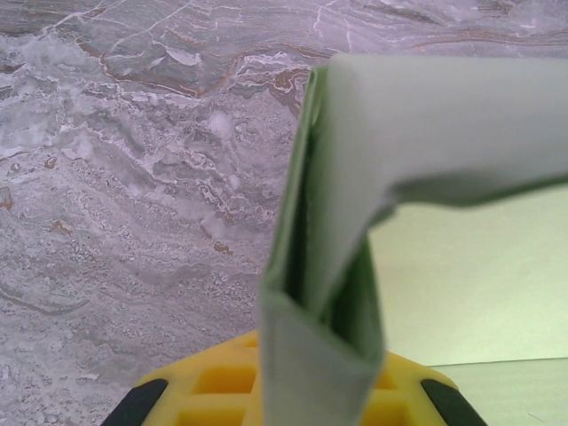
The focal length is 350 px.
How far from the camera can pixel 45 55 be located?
0.26 m

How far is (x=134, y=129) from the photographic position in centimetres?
23.7

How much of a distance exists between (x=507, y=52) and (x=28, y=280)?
1.264 ft

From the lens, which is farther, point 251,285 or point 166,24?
point 166,24

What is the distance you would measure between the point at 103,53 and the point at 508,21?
0.34 meters

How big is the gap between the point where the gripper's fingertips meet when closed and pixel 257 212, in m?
0.13

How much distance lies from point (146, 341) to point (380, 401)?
0.525ft

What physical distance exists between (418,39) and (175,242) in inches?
10.01

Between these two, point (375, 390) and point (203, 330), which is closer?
point (375, 390)

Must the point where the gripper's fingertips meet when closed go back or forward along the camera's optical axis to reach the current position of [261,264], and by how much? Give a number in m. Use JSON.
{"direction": "forward", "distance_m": 0.111}

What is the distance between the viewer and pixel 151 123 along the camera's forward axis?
239 millimetres

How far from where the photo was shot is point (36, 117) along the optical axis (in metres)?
0.24

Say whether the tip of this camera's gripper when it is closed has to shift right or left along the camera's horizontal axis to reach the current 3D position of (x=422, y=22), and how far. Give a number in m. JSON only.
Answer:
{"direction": "right", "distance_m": 0.115}

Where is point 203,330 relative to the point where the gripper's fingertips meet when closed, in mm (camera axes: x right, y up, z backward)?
(-47, -28, -95)

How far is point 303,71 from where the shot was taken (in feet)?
0.88

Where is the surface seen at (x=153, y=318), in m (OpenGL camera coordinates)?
(-0.074, -0.057, -0.189)

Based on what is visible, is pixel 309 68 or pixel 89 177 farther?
pixel 309 68

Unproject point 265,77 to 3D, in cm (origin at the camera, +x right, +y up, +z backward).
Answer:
(-1.7, 10.3, -26.2)

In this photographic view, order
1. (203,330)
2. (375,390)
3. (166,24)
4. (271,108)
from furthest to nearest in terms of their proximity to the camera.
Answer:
(166,24), (271,108), (203,330), (375,390)

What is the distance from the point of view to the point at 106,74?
0.25 meters

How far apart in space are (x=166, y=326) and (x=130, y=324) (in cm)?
2.0

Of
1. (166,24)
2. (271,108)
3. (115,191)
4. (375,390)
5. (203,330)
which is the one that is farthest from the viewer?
(166,24)

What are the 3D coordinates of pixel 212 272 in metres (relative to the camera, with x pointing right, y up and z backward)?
(-0.044, -0.034, -0.201)

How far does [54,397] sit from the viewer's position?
0.561ft

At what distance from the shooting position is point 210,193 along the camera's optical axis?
221 millimetres

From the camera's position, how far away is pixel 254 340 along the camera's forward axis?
8.0 cm

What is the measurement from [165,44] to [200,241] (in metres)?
0.17
